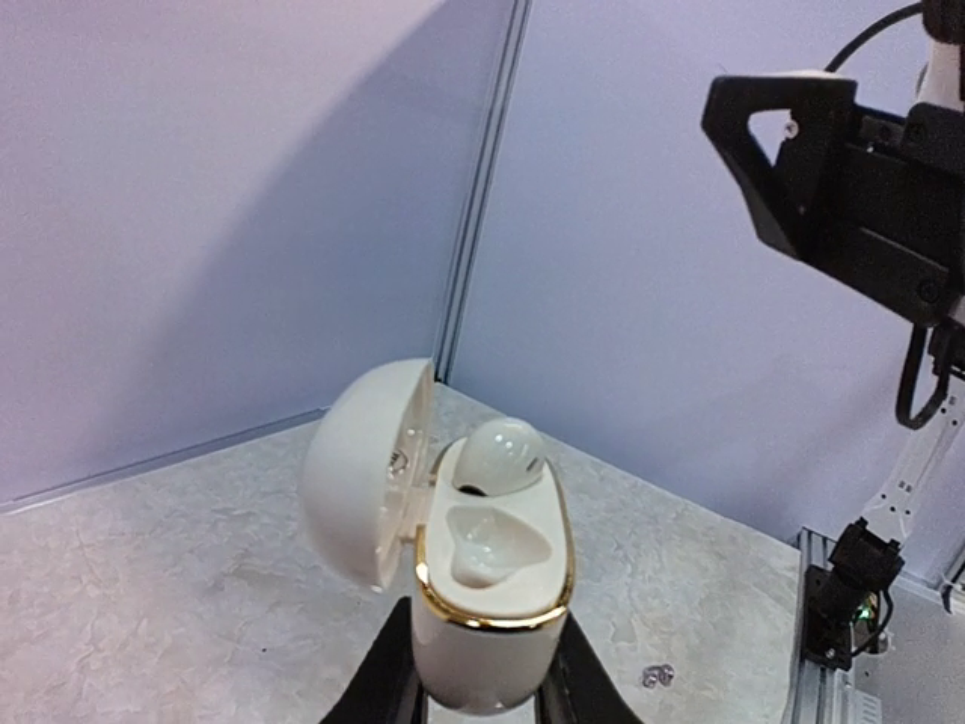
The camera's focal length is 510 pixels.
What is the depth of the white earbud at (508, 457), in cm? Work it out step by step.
Actual size ≈ 1.4 cm
Endpoints: (460, 457), (543, 457)
Apparent size = 543 − 460 = 83 px
Depth = focal length × actual size / apparent size = 510 × 1.4 / 83 = 8.6 cm
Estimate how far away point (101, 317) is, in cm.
44.7
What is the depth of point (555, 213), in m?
0.855
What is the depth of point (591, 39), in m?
0.757
